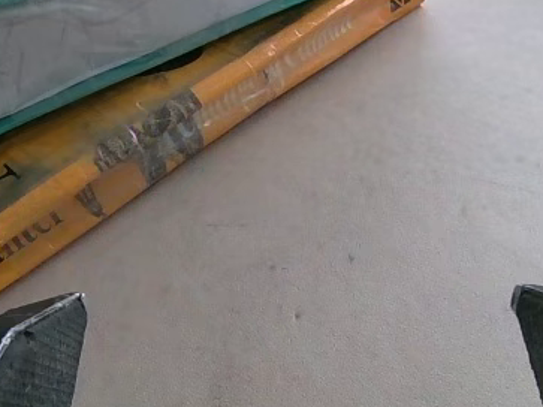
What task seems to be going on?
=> The open gripper may be about to pick up or move a book, though the photo doesn't make this certain.
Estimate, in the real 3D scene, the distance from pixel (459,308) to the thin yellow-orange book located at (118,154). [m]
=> 0.112 m.
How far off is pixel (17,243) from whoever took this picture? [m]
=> 0.169 m.
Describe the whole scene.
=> A yellow-orange book with a worn, taped spine lies diagonally across the upper left, with a grey, teal-edged item that looks like another book on top of it. The rest of the view is mostly a plain, pale surface with a few small marks. Two dark gripper fingers are partly visible at the lower left and right edges.
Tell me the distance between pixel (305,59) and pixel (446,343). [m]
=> 0.123 m.
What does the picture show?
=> A worn yellow-orange book lies under a teal-edged item on a pale surface, with dark gripper fingers at the bottom corners.
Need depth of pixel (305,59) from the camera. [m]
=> 0.230 m.
